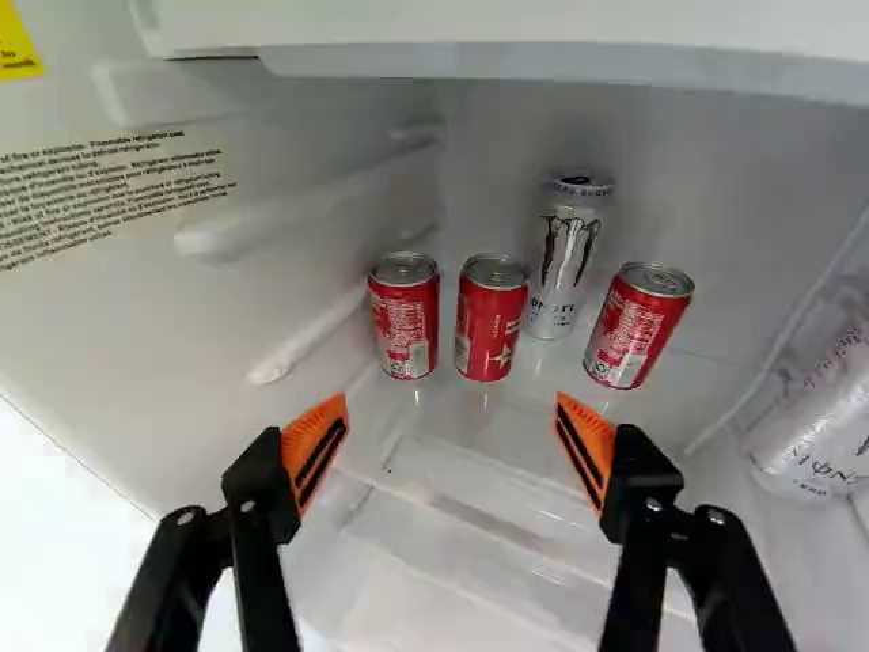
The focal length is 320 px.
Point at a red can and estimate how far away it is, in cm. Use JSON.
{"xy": [646, 302], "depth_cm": 24.2}
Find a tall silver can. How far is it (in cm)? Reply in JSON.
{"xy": [577, 197], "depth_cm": 26.1}
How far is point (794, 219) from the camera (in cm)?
26.5
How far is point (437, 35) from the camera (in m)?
0.079
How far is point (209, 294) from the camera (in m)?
0.159
